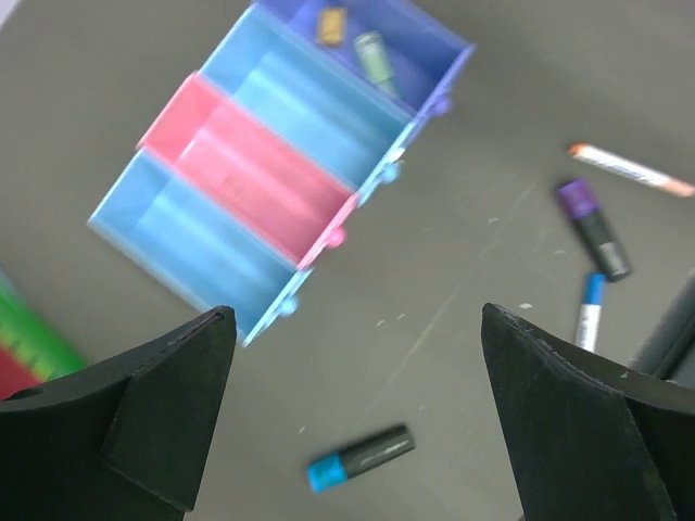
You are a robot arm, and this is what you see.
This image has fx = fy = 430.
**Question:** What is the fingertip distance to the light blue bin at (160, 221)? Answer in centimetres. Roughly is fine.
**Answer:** Estimated at 33 centimeters.

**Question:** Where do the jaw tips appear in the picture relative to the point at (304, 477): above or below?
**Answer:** The jaw tips appear above the point at (304, 477) in the picture.

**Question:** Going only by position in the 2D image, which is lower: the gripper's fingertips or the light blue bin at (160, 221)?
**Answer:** The gripper's fingertips are lower in the 2D image.

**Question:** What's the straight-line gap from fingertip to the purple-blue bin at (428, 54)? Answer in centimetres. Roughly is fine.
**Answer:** roughly 31 centimeters

